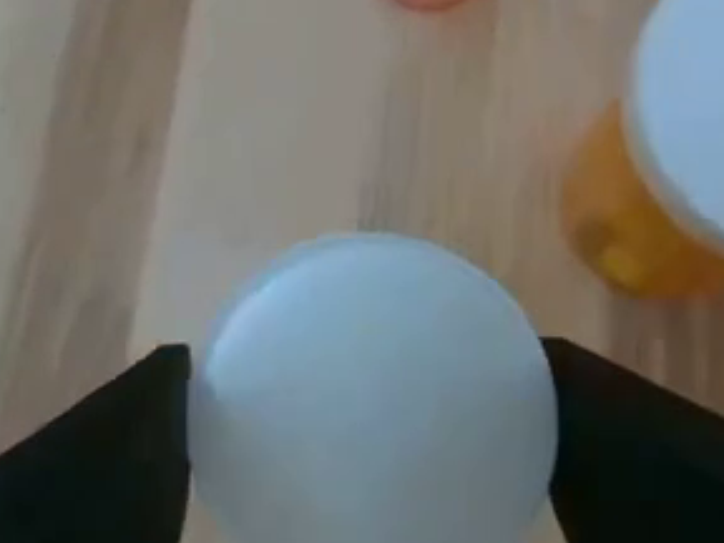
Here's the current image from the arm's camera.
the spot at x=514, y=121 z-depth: 172 mm
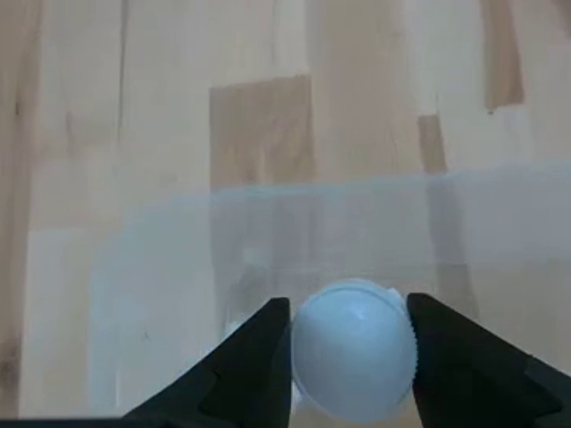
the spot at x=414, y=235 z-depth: 201 mm
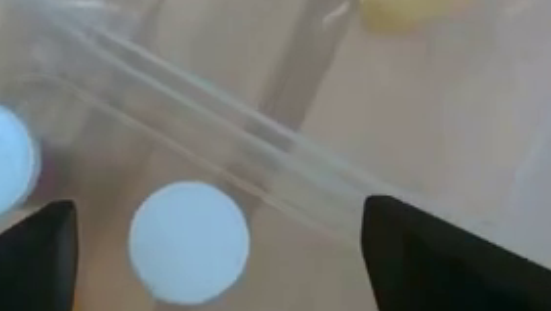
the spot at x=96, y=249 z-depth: 200 mm
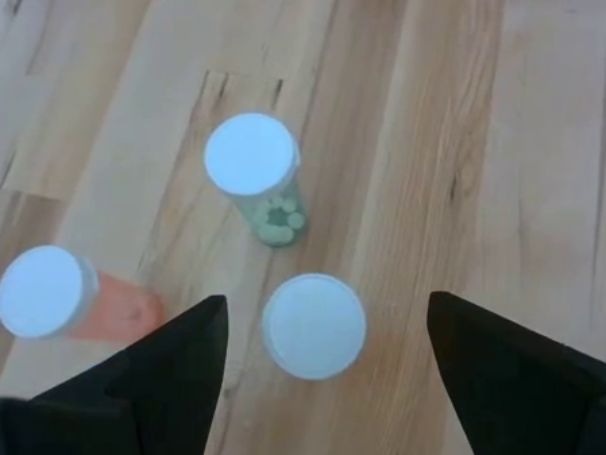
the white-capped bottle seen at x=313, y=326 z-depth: 109 mm
